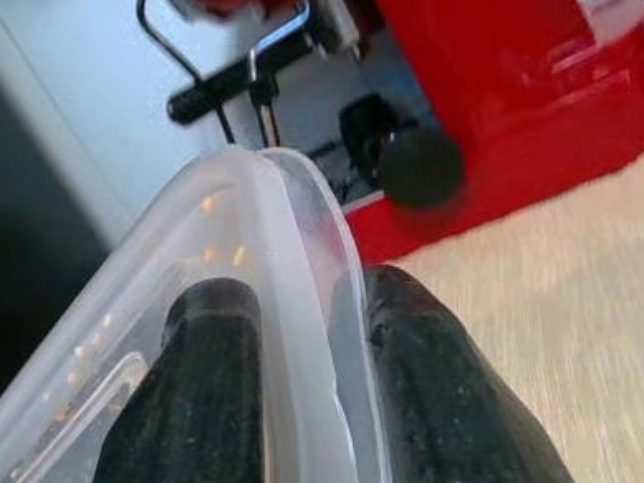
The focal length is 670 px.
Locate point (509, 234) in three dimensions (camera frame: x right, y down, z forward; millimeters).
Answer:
(105, -4, 393)

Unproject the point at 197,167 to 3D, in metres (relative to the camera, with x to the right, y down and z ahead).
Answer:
(-0.029, -0.017, 0.156)

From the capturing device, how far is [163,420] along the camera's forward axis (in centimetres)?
6.3

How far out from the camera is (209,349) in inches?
2.78

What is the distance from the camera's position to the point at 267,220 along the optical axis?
0.347 feet

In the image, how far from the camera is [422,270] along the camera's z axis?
404 millimetres

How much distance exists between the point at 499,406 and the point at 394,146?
342 millimetres

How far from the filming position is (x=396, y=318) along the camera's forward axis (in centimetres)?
7.8

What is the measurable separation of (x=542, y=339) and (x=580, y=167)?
151 millimetres

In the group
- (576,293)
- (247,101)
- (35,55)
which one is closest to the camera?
(576,293)

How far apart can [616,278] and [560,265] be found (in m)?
0.037

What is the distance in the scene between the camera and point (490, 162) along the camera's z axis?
0.403 m

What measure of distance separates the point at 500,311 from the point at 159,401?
275mm

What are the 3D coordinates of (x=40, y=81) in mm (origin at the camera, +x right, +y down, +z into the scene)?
(-291, -166, 668)

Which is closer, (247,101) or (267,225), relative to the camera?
(267,225)

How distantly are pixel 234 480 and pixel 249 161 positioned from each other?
79 mm

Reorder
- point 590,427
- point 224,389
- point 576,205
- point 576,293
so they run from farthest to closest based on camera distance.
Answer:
point 576,205
point 576,293
point 590,427
point 224,389

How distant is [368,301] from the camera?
0.085 meters

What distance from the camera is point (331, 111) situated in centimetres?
59.0

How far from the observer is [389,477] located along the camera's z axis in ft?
0.220

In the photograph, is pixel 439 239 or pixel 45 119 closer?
pixel 439 239

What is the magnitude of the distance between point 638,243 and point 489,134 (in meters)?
0.113

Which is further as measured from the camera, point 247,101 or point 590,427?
point 247,101
